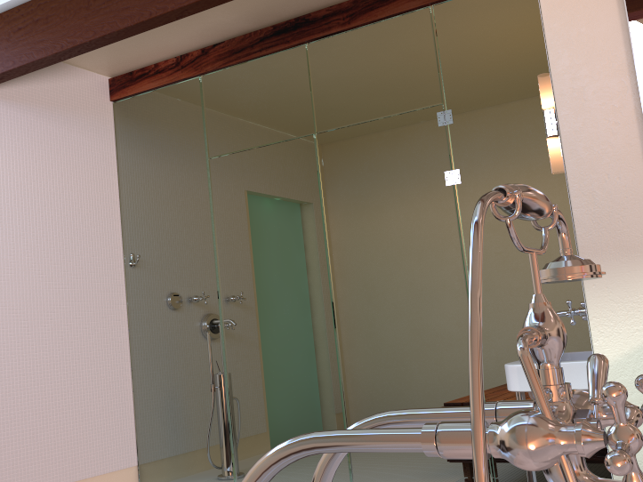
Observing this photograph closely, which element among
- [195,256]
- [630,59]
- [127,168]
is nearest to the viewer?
[630,59]

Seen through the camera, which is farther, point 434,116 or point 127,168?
point 127,168

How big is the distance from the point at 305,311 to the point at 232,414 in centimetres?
70

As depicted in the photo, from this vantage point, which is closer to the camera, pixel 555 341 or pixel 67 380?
pixel 555 341

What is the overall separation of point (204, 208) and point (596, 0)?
2.50 m

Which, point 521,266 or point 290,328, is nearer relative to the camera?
point 521,266

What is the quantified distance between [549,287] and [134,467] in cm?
252

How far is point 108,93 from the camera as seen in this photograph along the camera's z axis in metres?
4.67

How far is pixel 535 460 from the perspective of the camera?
618 millimetres

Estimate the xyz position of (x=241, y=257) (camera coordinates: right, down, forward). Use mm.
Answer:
(-417, 86, 4103)

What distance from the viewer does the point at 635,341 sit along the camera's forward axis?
6.96 feet

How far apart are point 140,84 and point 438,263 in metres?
2.13

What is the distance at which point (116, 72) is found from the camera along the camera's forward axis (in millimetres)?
4643

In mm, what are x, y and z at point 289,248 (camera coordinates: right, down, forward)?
(-161, 38, 3956)

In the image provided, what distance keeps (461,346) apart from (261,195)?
1.30 meters

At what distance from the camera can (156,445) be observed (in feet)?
14.2

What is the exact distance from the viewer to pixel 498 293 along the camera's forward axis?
3392 millimetres

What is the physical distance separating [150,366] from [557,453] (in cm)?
396

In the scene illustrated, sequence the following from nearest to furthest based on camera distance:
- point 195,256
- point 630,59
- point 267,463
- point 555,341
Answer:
point 555,341 < point 267,463 < point 630,59 < point 195,256

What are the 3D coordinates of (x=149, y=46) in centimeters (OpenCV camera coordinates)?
(-93, -106, 430)

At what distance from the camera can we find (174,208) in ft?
14.3

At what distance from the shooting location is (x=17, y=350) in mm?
3830

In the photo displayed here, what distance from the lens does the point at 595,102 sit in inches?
87.7
